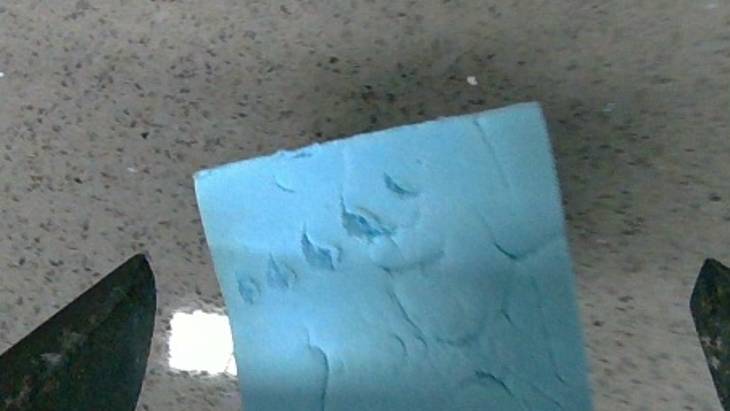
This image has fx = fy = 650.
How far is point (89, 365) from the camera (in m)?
0.08
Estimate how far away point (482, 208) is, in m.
0.10
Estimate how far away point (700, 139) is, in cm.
22.2
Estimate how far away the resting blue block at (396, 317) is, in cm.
10.2
